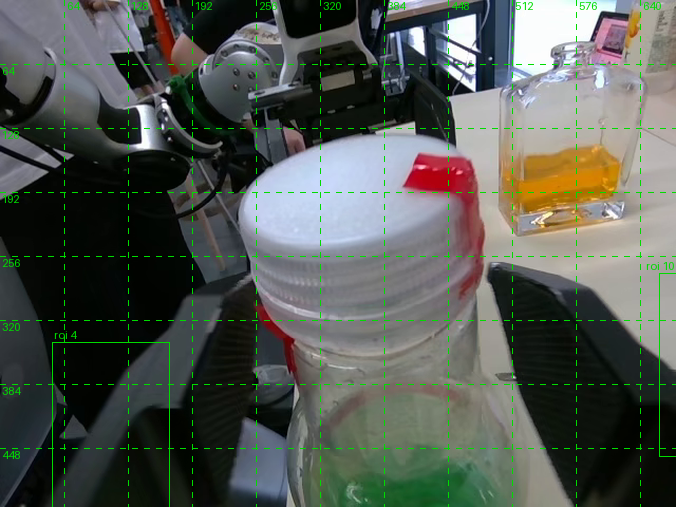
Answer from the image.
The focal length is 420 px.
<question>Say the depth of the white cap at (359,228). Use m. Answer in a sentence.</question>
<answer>Looking through the camera, the white cap at (359,228) is about 0.062m away.</answer>
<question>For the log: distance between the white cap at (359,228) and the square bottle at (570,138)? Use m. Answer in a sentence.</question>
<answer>The distance separating the white cap at (359,228) and the square bottle at (570,138) is roughly 0.328m.</answer>
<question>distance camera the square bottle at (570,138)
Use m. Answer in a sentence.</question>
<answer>The camera is separated from the square bottle at (570,138) by 0.323m.</answer>
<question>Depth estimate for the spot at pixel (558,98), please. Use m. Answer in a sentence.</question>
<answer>From the lens, the spot at pixel (558,98) is about 0.314m away.</answer>
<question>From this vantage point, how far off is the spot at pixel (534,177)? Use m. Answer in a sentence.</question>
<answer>The estimated depth of the spot at pixel (534,177) from the camera is 0.341m.</answer>
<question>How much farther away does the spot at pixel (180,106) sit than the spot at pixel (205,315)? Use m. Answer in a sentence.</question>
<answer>Subtracting the depth of the spot at pixel (205,315) from that of the spot at pixel (180,106) gives 0.274m.</answer>
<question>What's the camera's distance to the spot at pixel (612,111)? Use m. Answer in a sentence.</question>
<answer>Measured from the camera, the spot at pixel (612,111) is 0.309m away.</answer>
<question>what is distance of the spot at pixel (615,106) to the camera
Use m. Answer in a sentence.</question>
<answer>Measured from the camera, the spot at pixel (615,106) is 0.307m away.</answer>
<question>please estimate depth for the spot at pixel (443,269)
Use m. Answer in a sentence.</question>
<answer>The z-distance from the camera to the spot at pixel (443,269) is 0.068m.</answer>
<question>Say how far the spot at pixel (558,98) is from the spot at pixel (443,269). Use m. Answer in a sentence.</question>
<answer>The spot at pixel (558,98) and the spot at pixel (443,269) sit about 0.312m from each other.</answer>
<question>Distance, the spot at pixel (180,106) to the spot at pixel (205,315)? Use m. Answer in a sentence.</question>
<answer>From the spot at pixel (180,106) to the spot at pixel (205,315) it is 0.324m.</answer>
